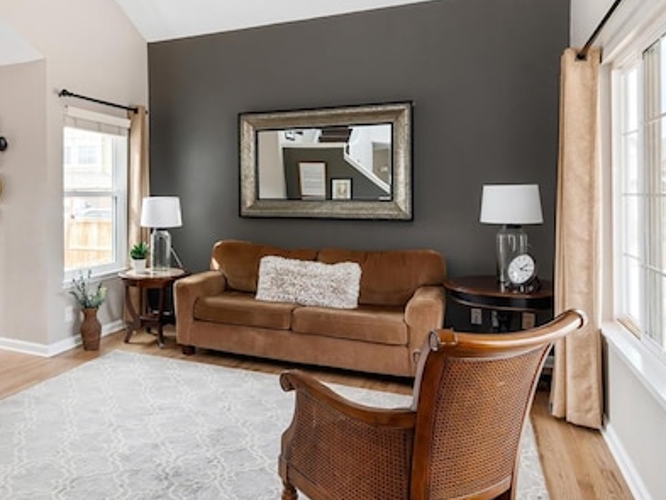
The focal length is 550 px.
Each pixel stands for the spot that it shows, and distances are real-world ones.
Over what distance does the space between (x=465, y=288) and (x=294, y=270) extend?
133cm

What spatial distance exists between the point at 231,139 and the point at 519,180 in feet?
8.03

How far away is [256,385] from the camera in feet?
12.2

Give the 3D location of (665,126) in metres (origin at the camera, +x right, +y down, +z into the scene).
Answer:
(1.39, -0.53, 2.59)

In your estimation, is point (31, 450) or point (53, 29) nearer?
point (31, 450)

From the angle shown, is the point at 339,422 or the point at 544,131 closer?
the point at 339,422

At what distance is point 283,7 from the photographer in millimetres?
4633

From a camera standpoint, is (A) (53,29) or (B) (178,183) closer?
(A) (53,29)

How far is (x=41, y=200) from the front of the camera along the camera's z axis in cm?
408

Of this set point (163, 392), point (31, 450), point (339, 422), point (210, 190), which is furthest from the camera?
point (210, 190)

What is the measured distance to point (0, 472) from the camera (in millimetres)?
2350

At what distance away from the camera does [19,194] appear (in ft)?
13.5

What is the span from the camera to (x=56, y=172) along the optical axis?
164 inches

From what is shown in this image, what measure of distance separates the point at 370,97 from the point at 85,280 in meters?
2.85

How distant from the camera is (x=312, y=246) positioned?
485cm

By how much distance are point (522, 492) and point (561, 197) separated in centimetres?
165

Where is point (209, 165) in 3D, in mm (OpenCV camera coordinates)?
(-1178, -803, 5090)

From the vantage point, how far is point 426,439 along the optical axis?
1.46 m

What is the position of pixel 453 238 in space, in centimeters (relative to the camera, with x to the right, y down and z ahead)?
(91, -10, 449)

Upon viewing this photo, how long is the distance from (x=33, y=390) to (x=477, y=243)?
11.0 ft

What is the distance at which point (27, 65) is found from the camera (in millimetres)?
4014

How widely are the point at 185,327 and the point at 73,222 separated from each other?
1.39m

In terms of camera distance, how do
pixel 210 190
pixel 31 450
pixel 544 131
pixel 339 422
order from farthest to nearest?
pixel 210 190 → pixel 544 131 → pixel 31 450 → pixel 339 422
